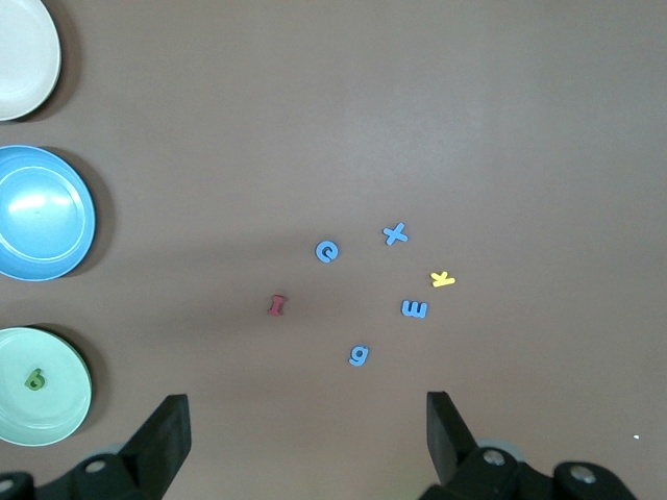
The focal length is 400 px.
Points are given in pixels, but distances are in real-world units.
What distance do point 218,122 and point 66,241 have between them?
29.3 cm

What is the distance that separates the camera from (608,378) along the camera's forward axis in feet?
2.105

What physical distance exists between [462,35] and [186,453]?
0.603 m

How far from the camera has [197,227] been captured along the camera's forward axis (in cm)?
60.6

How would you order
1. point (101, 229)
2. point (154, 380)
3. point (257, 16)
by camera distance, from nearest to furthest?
1. point (257, 16)
2. point (101, 229)
3. point (154, 380)

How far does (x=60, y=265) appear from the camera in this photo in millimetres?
602

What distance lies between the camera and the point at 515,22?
554 mm

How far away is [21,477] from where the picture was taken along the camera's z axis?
98 millimetres

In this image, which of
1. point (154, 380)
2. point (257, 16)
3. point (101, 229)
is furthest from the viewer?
point (154, 380)

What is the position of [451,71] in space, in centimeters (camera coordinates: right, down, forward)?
(16.4, -25.5, 56.5)

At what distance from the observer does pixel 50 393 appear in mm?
644

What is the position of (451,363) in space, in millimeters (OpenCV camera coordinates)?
(185, 177, 639)

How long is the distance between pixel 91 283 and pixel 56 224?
101 mm

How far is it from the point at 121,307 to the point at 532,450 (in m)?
0.707

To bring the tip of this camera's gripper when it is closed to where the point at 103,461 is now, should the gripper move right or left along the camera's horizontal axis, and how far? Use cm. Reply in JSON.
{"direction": "left", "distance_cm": 5.0}

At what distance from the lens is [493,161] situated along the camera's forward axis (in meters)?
0.586

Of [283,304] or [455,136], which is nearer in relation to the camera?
[455,136]

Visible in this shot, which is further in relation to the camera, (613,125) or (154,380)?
(154,380)

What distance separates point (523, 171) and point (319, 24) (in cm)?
35.9

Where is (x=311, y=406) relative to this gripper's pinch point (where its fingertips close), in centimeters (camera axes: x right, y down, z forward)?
(-2.9, 19.2, 48.9)

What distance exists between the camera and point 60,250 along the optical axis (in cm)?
60.6

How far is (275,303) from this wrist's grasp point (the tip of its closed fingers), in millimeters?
462

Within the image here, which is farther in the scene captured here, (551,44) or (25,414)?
(25,414)

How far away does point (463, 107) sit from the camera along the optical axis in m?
0.574

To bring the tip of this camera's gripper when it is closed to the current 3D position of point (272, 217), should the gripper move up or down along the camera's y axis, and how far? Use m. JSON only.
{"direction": "up", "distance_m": 0.111}

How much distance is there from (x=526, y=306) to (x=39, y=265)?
75.0 centimetres

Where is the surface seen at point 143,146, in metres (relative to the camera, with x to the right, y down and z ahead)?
(-0.281, -0.154, 0.587)
